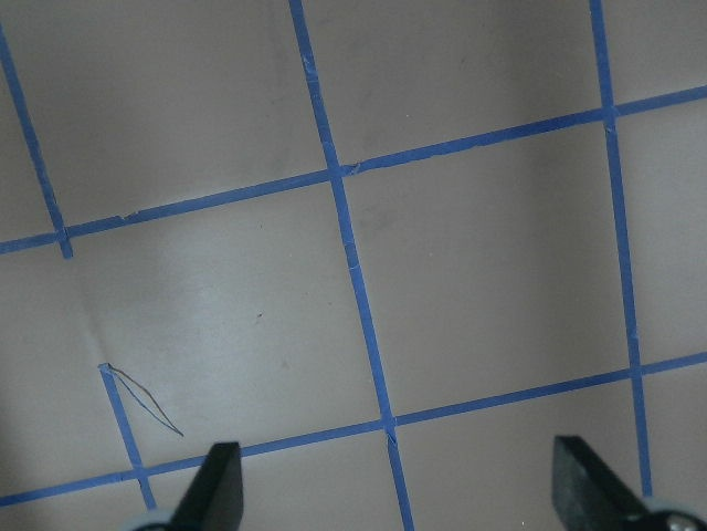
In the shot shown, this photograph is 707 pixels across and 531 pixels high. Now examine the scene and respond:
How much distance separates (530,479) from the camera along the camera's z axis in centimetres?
50.6

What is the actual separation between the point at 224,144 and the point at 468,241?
0.228 meters

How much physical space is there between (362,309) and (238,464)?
33.0cm

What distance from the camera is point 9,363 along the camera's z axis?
47.5 cm

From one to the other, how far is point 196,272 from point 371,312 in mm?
162

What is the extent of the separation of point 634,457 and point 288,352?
0.354m

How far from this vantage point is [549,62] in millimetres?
426

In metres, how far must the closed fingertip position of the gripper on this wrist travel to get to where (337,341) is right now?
0.316

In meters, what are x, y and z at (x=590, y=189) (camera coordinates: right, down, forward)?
(0.205, -0.066, 0.448)

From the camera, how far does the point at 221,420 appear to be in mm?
489

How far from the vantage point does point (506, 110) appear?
434 millimetres

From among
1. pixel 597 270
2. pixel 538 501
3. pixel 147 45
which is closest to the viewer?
pixel 147 45

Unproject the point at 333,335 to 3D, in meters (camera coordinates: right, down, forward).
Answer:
(-0.021, 0.065, 0.473)

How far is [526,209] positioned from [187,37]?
32.0cm

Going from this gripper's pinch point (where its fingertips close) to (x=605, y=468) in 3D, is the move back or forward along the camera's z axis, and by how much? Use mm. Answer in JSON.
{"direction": "back", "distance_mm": 36}

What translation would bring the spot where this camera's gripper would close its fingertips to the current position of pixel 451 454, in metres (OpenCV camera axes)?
(0.081, 0.125, 0.339)

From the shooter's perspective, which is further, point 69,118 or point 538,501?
point 538,501

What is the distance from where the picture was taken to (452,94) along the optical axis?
0.431 m

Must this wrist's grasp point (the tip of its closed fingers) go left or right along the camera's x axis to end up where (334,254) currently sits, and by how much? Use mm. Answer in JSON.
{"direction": "left", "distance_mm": 31}

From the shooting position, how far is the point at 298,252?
0.456 metres

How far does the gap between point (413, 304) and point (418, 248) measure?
52mm

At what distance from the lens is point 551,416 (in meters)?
0.493

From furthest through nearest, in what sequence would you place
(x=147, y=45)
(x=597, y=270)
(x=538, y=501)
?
(x=538, y=501) > (x=597, y=270) > (x=147, y=45)

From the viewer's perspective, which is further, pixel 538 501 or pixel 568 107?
pixel 538 501

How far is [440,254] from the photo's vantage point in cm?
45.9

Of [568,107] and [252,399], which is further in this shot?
[252,399]

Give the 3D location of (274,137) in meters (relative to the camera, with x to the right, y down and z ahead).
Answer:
(-0.069, -0.108, 0.436)
